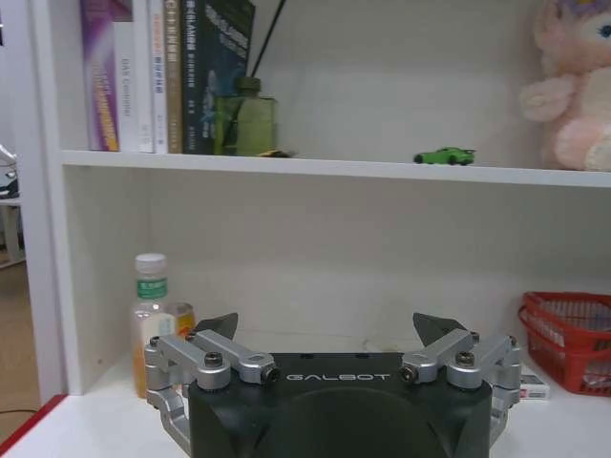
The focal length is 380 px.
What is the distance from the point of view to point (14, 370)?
1.903 metres

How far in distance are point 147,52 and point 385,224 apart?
476 millimetres

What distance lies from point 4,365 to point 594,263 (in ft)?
8.331

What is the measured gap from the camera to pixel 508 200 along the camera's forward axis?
696 millimetres

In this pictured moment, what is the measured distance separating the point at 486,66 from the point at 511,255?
0.348m

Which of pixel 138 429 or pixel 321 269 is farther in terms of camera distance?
pixel 321 269

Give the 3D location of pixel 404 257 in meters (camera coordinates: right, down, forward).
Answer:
(0.186, 0.044, 0.723)

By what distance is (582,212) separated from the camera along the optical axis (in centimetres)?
69.6

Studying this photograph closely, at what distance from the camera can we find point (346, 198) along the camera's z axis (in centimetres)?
70.6

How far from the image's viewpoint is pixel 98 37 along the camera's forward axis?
496 mm

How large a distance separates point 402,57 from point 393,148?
0.156 m

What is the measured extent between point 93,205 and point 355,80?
47.5cm

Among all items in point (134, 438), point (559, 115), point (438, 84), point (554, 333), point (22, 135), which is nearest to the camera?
point (134, 438)

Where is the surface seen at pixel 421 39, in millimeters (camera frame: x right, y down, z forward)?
(198, -338, 647)

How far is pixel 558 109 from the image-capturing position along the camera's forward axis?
1.771ft

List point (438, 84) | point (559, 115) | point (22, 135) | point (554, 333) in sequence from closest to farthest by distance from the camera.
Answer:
point (559, 115)
point (554, 333)
point (438, 84)
point (22, 135)

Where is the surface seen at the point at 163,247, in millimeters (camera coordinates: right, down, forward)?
(-282, 26, 738)

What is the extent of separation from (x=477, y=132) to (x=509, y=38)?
0.161m

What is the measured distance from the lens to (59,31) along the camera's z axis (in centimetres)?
45.7

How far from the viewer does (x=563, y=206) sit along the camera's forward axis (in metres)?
0.695

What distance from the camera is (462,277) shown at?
72.6 centimetres

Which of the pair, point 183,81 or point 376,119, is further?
point 376,119

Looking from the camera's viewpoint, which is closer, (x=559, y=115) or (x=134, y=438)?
(x=134, y=438)
